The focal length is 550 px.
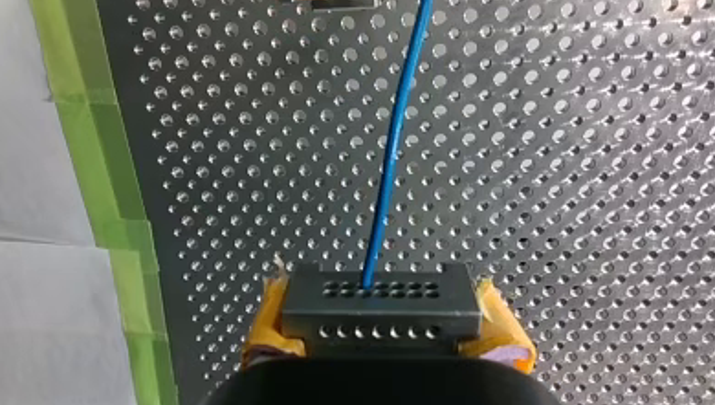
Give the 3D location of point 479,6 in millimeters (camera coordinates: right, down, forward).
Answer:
(78, -124, 354)

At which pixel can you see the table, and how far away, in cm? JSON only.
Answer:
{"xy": [604, 213], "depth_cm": 39.0}

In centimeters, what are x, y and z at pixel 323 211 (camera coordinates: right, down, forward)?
(-2.6, 0.7, 42.1)

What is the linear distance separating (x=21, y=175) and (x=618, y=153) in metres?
0.452

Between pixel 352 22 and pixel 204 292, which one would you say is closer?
pixel 352 22

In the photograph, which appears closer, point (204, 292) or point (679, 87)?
point (679, 87)

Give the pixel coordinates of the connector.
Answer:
(382, 303)

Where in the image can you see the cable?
[395, 142]

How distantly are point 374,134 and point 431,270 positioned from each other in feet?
0.380

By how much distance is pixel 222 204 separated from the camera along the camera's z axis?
0.432 metres

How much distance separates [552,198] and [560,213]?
0.013 meters

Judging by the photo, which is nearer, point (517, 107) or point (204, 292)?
point (517, 107)

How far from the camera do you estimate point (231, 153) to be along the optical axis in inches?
16.34

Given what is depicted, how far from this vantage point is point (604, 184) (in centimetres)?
38.3

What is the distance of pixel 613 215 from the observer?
0.394 metres

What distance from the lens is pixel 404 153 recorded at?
15.58 inches

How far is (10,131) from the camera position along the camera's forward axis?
43.8 cm

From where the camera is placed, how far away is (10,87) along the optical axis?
424 mm

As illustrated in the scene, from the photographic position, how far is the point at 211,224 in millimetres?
441

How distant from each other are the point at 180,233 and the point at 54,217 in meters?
0.107
